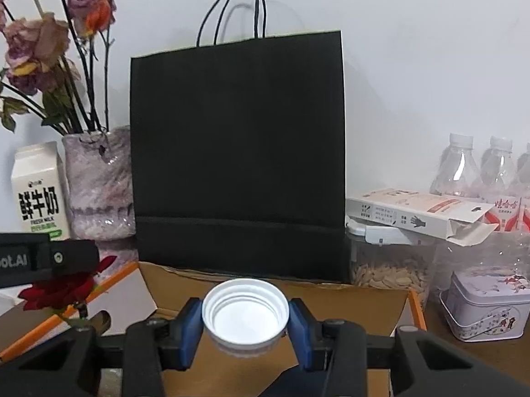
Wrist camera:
### Compared to the box at pixel [451, 219], is the white bottle cap at pixel [245, 314] more to the left or to the right in this photo? Return JSON.
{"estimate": "left"}

### Measured from the camera, is the box at pixel [451, 219] closer or farther than the white bottle cap at pixel [245, 314]? Return JSON.
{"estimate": "farther"}

### Looking at the gripper camera image, is the white bottle cap at pixel [245, 314] narrower than 7.5 centimetres? Return JSON.
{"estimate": true}

### Which way in the image, up or down, should the robot move the box at pixel [451, 219] to put it at the white bottle cap at pixel [245, 314]? Return JSON.
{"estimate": "down"}

